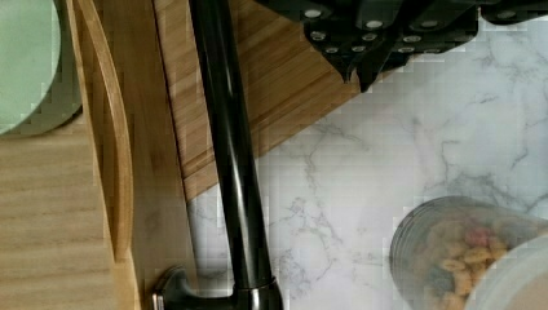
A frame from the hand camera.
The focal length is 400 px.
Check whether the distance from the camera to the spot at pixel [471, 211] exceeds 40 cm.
No.
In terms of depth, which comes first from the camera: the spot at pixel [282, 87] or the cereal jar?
The cereal jar.
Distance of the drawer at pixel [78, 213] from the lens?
Around 28.5 cm.
